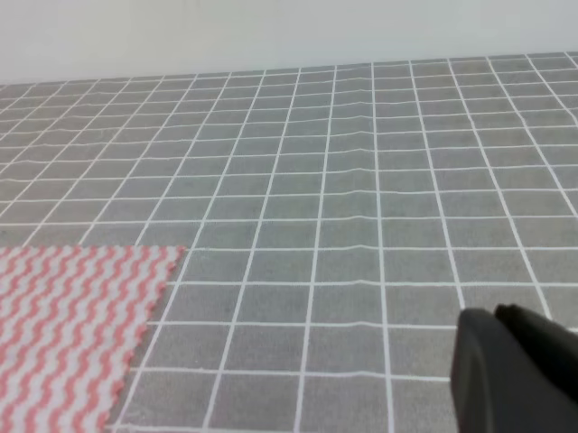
What distance is the spot at [437, 287] from the camera at? Answer in a sentence.
The camera's distance to the spot at [437, 287] comes out to 35.2 centimetres.
The spot at [264, 406] is it farther from camera than the spot at [368, 32]?
no
Estimate how far from the lens the spot at [313, 188] is. Answer in a sentence.
The range from the camera to the spot at [313, 188] is 47.1 centimetres.
Find the depth of the spot at [117, 362]. Answer in a sentence.
In camera coordinates, the spot at [117, 362] has a depth of 32.4 centimetres.
camera to the spot at [297, 265] distance pls
Answer in a sentence.
The distance between the lens and the spot at [297, 265] is 38.5 centimetres.
In this image, is the spot at [198, 235] over 20 centimetres away from the camera?
yes
Please estimate how far the spot at [198, 235] lies from the spot at [297, 265]. Answer in a sentence.
As the crow flies, the spot at [198, 235] to the spot at [297, 265] is 9.0 centimetres.
